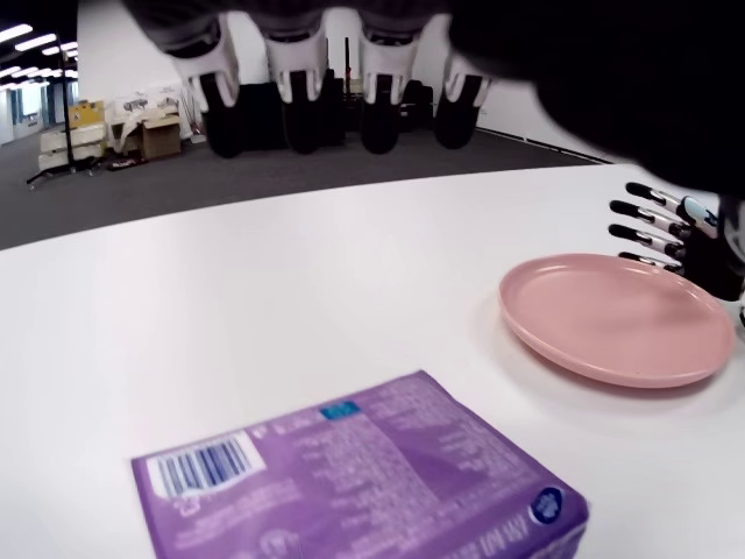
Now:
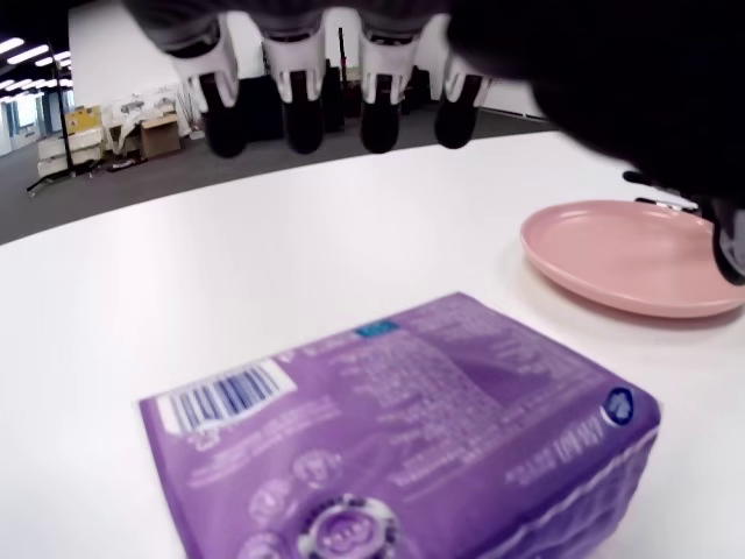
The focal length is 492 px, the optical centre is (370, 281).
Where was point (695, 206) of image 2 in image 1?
[678, 264]
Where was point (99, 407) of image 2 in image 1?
[89, 434]
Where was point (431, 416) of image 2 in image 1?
[378, 503]
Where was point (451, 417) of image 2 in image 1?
[395, 506]
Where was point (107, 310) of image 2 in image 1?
[99, 335]
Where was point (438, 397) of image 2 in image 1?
[385, 486]
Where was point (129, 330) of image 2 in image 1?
[119, 358]
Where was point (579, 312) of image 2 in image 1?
[547, 375]
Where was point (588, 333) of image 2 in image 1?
[553, 397]
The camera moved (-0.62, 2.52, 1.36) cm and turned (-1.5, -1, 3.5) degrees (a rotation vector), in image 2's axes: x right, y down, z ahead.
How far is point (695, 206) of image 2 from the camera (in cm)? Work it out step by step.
In image 1: (678, 264)
Lens distortion: too large to triangulate
Estimated depth ~ 39.0 cm
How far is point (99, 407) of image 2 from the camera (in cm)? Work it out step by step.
In image 1: (89, 434)
Lens distortion: too large to triangulate
Estimated depth ~ 23.4 cm
